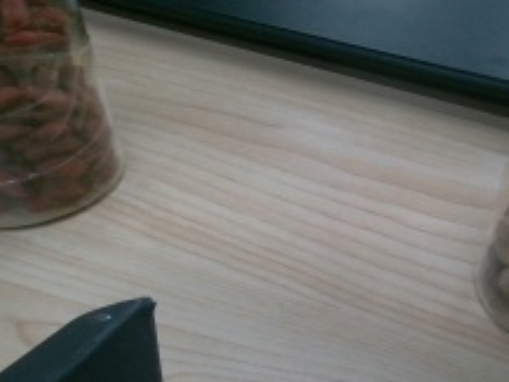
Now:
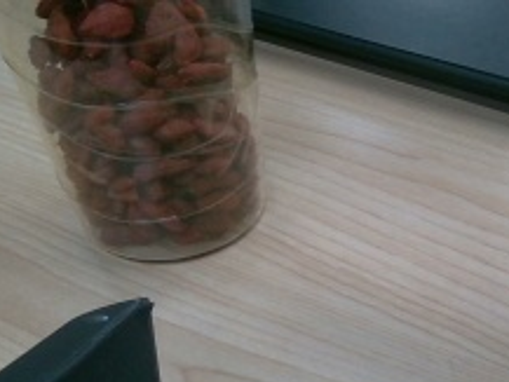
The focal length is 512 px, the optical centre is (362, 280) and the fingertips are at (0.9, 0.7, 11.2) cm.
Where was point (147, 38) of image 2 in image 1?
out of view
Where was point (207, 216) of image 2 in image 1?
[53, 182]
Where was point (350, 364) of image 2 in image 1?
[184, 310]
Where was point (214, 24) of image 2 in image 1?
out of view
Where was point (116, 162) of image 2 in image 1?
out of view
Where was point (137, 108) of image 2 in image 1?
out of view
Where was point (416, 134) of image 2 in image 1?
[283, 105]
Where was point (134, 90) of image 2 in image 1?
out of view
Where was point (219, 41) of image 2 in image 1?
[50, 11]
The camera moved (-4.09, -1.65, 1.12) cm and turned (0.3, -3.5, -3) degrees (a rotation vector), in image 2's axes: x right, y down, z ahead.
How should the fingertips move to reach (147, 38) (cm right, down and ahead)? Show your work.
Match in image 1: out of view, so can't triangulate
Estimated depth ≈ 12.3 cm
Right of the camera = (x - centre x) · depth / focal length = (147 - 362) · 12.3 / 512 = -5.2 cm
Down from the camera = (y - centre y) · depth / focal length = (38 - 280) · 12.3 / 512 = -5.8 cm
From the fingertips = (right, down, depth) - fingertips = (-5.2, -5.8, 12.3) - (0.9, 0.7, 11.2) = (-6.1, -6.5, 1.1) cm
If I closed now, would that point be between the fingertips? no
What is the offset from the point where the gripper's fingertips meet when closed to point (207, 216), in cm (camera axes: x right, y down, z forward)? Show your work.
Match in image 1: (53, 182)
Lens distortion: small
With the camera's turn undone = (53, 182) rotated by (-0.3, 3.5, 3) degrees = (100, 173)
Disparity in x = 100 - 207 = -107 px
Pixels from centre = 100 - 362 = -262 px
Depth = (focal length · move right - pixels from centre · move ahead) / disparity = (512 · (-4.09) - (-262) · 1.12) / (-107) = (-2094.08 - (-293.44)) / (-107) = -1800.64 / (-107) = 16.8 cm
Right of the camera = (x - centre x) · depth / focal length = (207 - 362) · 16.8 / 512 = -5.1 cm
Down from the camera = (y - centre y) · depth / focal length = (216 - 280) · 16.8 / 512 = -2.1 cm
From the fingertips = (right, down, depth) - fingertips = (-5.1, -2.1, 16.8) - (0.9, 0.7, 11.2) = (-6.0, -2.8, 5.6) cm
If I closed now, would that point be between the fingertips? no
